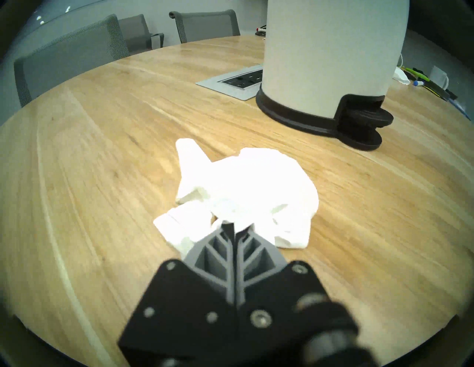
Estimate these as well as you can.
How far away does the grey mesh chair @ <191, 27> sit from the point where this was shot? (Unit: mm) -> About 754 mm
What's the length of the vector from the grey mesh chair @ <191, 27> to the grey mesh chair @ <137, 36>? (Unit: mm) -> About 1557 mm
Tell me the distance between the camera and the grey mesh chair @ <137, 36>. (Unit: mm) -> About 1681 mm
